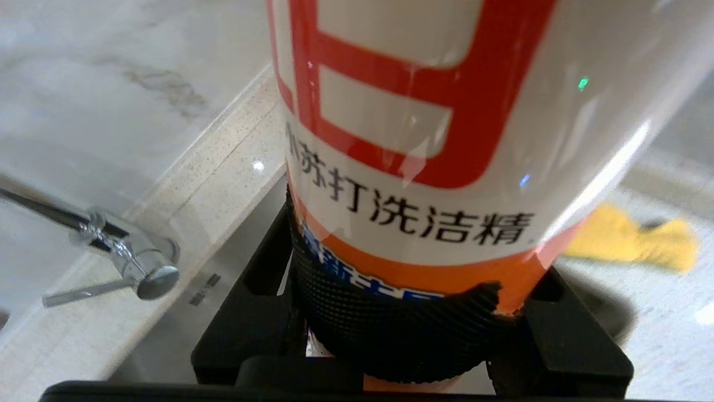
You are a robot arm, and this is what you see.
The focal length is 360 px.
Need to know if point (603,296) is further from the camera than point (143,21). no
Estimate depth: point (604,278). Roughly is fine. About 0.33 metres.
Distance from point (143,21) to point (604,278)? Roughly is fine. That's roughly 0.53 metres.
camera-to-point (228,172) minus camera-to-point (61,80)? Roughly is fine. Something like 0.17 metres.
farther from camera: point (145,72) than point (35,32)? yes
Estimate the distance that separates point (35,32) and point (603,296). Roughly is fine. Approximately 0.57 metres.
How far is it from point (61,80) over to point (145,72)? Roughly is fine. Somewhere around 0.08 metres.
